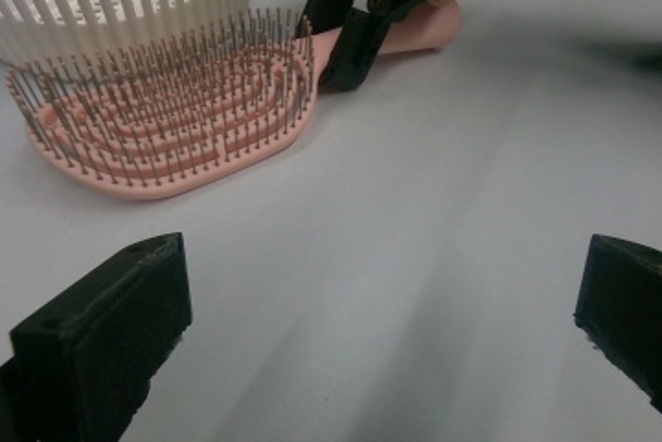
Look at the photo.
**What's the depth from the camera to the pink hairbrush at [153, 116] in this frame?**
171 millimeters

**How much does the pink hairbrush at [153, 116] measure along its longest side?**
120 millimeters

